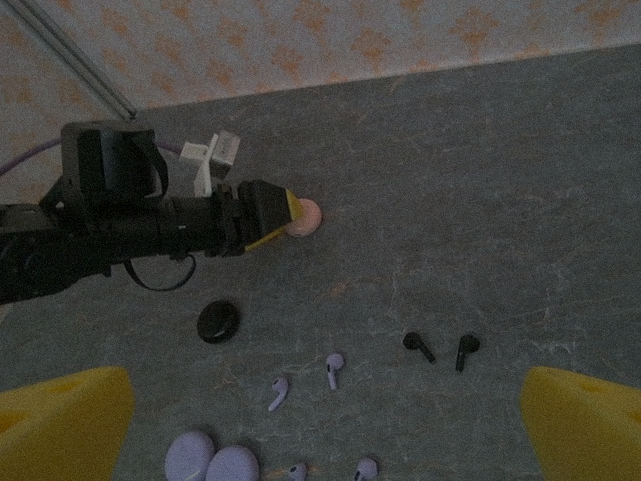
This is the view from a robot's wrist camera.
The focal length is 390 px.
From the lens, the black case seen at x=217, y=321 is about 43 centimetres away.
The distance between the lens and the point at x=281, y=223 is 40 centimetres.
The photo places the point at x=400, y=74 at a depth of 60 centimetres.
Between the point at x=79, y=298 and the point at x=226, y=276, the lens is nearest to the point at x=226, y=276.
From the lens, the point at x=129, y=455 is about 40 centimetres away.
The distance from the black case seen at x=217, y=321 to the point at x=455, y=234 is 27 centimetres.
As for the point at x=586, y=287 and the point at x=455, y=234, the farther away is the point at x=455, y=234.
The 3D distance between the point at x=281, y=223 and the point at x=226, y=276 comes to 13 centimetres.
